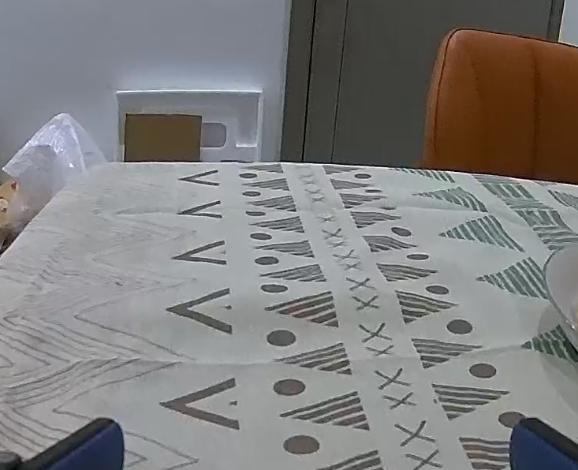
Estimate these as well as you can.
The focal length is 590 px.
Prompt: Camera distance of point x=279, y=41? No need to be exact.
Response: roughly 1.74m

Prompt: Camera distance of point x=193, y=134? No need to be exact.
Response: roughly 1.80m

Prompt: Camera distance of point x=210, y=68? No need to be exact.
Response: roughly 1.77m

